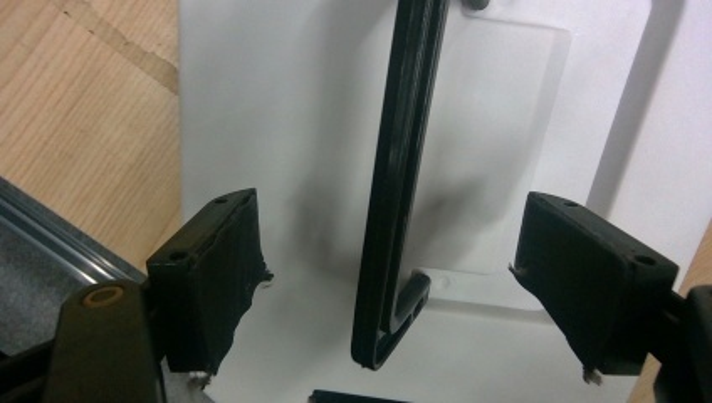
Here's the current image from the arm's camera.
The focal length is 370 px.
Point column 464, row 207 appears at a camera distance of 12.7 centimeters.
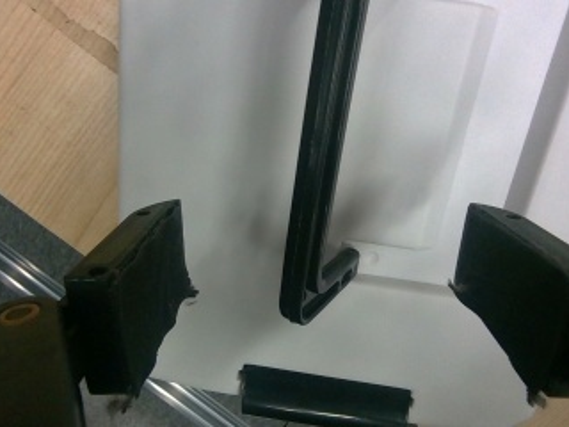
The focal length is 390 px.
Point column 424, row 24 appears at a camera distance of 12.3 centimeters.
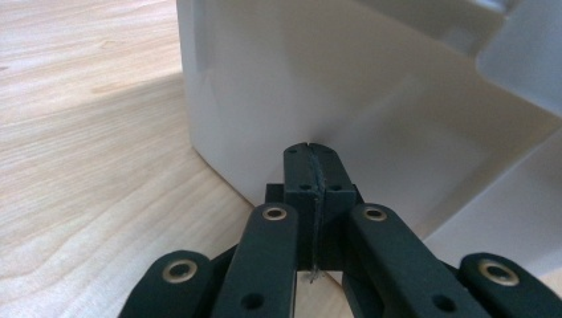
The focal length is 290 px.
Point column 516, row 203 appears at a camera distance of 6.7 centimeters.
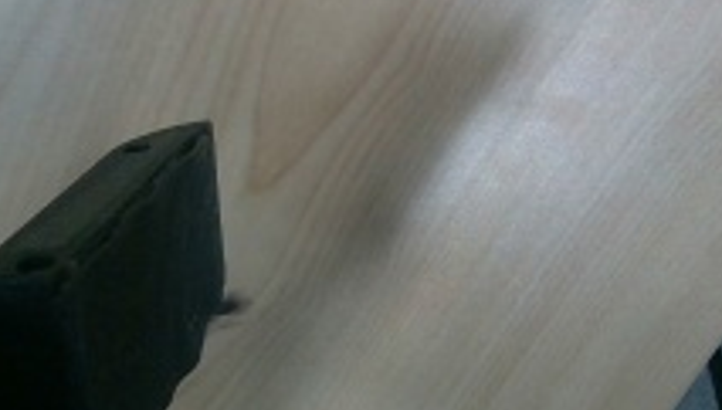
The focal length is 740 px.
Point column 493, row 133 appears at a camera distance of 16.4 centimeters.
